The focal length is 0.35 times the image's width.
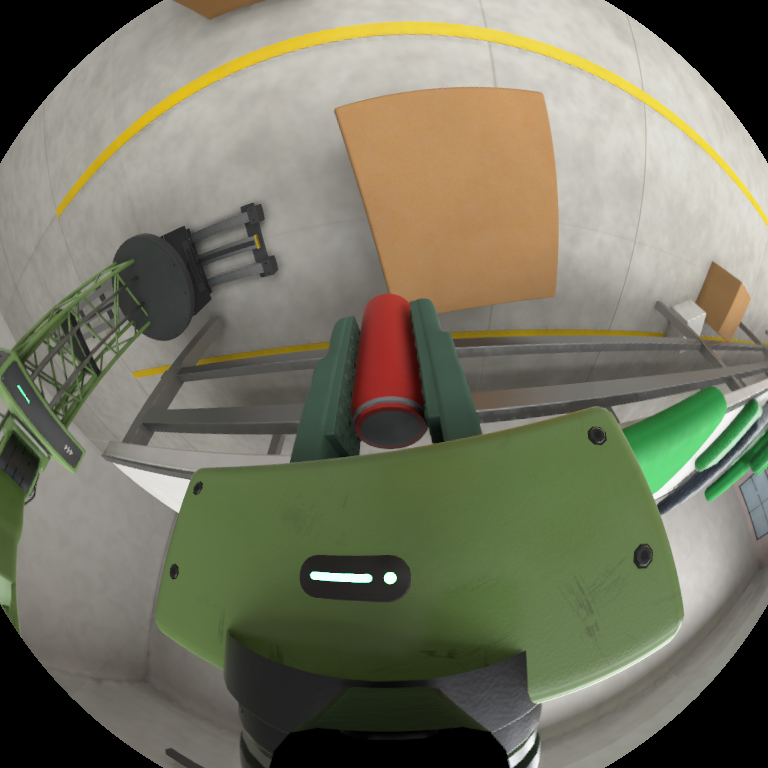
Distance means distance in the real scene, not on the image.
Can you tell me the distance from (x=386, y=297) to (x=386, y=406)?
71mm

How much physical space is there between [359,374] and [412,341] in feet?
0.090

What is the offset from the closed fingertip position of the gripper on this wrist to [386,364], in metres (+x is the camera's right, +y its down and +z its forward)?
(-0.001, 0.032, -0.050)

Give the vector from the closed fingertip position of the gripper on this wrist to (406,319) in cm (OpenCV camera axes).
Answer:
(0.9, 0.9, -2.3)

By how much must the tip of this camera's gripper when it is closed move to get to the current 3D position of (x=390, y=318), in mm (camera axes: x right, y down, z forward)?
(1, 10, -27)

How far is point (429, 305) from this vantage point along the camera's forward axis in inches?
4.44

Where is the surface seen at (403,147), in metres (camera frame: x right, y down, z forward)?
(0.042, -0.515, 0.420)

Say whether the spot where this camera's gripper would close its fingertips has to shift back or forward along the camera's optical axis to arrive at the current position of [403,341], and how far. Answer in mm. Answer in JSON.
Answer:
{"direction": "back", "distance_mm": 38}

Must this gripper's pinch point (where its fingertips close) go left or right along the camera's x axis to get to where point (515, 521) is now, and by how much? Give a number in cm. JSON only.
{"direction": "right", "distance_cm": 1.9}

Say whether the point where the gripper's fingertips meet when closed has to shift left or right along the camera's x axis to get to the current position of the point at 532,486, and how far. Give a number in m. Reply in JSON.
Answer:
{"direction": "right", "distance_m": 0.023}

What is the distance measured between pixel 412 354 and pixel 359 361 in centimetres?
2.1

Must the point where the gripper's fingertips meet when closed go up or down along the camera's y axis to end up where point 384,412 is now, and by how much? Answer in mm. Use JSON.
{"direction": "down", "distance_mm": 47}

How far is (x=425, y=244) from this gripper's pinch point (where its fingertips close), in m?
0.547

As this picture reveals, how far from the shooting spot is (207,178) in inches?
26.22

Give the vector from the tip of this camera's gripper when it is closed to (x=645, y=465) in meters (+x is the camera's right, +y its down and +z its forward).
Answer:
(0.448, 0.178, 0.144)

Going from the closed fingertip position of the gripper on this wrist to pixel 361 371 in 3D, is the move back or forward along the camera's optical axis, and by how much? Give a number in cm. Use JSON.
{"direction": "back", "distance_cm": 4.5}

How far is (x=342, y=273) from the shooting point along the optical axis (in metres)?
1.010

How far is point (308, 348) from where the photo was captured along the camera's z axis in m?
1.264

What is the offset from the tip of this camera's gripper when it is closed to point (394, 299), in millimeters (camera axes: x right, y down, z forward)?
(4, -4, -12)

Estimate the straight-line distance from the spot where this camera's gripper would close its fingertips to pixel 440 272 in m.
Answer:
0.572
